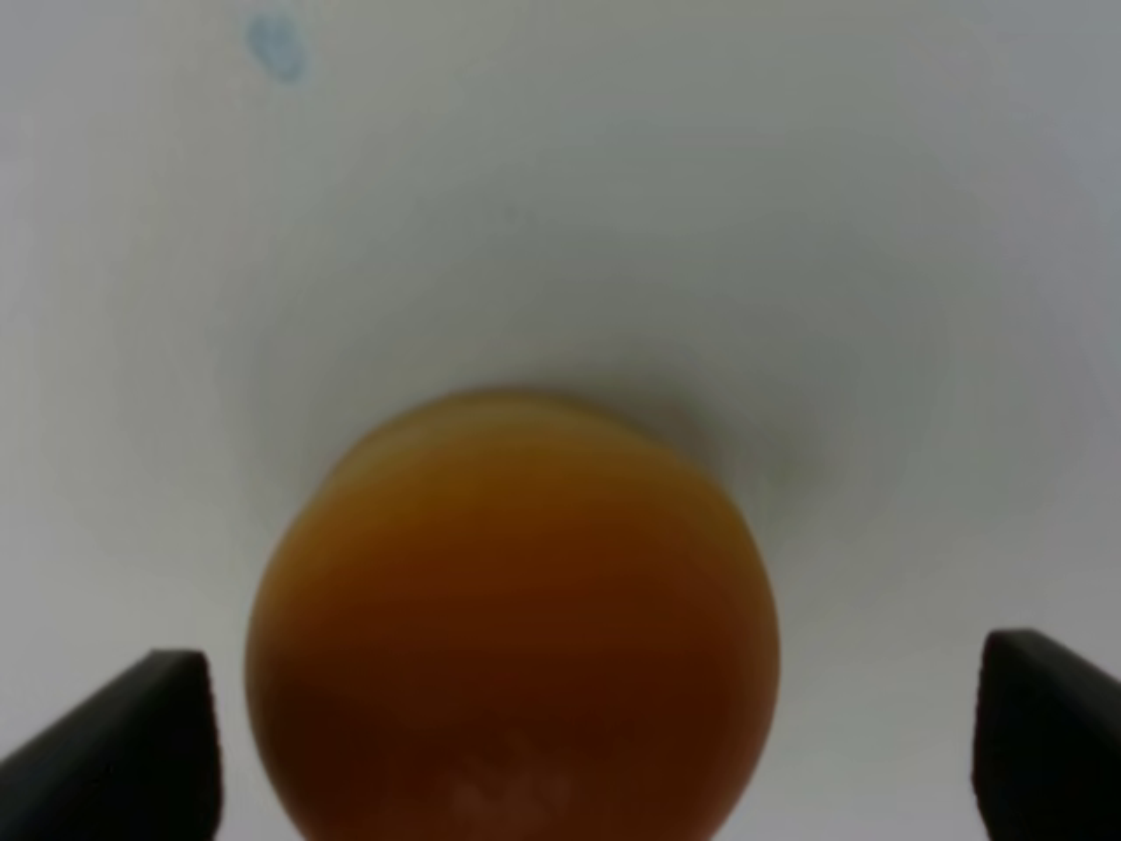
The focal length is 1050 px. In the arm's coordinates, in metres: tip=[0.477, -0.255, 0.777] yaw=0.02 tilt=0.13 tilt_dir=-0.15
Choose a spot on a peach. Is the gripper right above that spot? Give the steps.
Peach: at (512, 614)
Spot straight below the gripper: (600, 694)
Error right in the image ≈ -0.009 m
Error up in the image ≈ 0.008 m
Image right, in the arm's axes = (cos(yaw), sin(yaw)) = (cos(0.02), sin(0.02)) = (1.000, 0.020)
Image up, in the arm's axes = (-sin(yaw), cos(yaw)) = (-0.020, 1.000)
Move = error right · image right + error up · image up = -0.009 · (1.000, 0.020) + 0.008 · (-0.020, 1.000) = (-0.009, 0.008) m
Target = tip + move = (0.477, -0.255) + (-0.009, 0.008) = (0.468, -0.247) m
Length of the move = √((-0.009)² + 0.008²) = 0.012 m
Lined up (within 0.02 m)? 0.012 < 0.02, so yes
